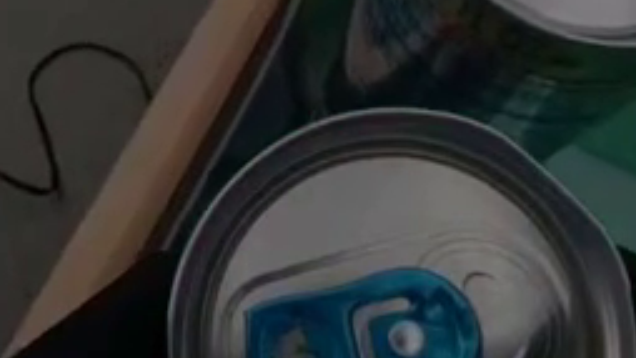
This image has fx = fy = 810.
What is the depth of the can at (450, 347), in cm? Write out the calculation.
Physical size: about 4.9 cm
Opposite edges: (169, 347), (634, 347)
Size in pixels = 634 - 169 = 465 px
Depth = focal length * physical size / size in pixels = 810 * 4.9 / 465 = 8.5 cm
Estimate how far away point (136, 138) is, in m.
0.23
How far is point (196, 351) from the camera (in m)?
0.09
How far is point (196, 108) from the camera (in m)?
0.23
